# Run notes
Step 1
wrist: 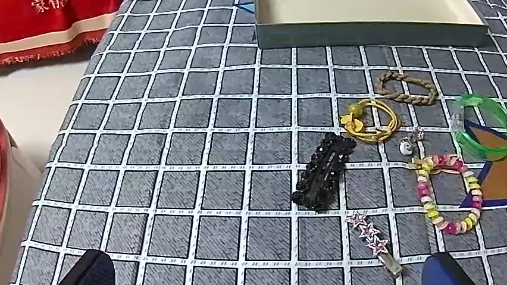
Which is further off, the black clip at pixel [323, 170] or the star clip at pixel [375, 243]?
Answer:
The black clip.
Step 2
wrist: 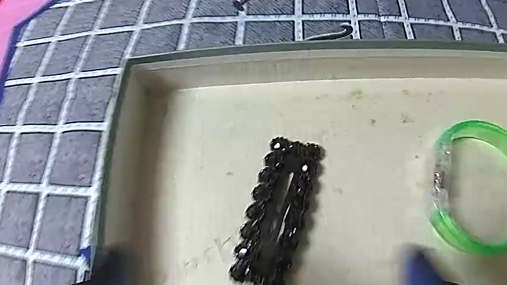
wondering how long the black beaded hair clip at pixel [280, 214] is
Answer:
Approx. 7.9 centimeters.
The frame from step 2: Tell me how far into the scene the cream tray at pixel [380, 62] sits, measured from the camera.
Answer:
Approx. 20.7 centimeters.
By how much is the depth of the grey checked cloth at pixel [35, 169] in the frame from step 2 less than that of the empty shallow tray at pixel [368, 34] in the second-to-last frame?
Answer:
19.1 centimeters.
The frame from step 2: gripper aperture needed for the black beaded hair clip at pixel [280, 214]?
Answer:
Approx. 2.8 centimeters.
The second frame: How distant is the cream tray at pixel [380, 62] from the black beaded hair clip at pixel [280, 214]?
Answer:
Approx. 10.7 centimeters.
